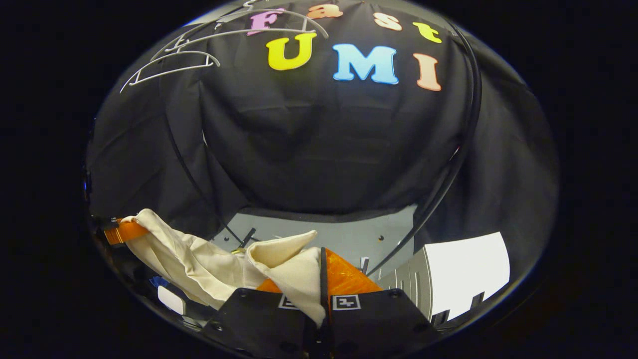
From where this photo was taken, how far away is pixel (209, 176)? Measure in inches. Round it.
33

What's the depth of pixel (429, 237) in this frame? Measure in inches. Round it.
35

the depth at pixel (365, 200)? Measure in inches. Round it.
41

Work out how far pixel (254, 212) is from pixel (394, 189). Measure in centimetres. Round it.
100

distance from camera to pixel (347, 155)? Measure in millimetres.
848

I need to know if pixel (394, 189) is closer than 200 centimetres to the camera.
Yes

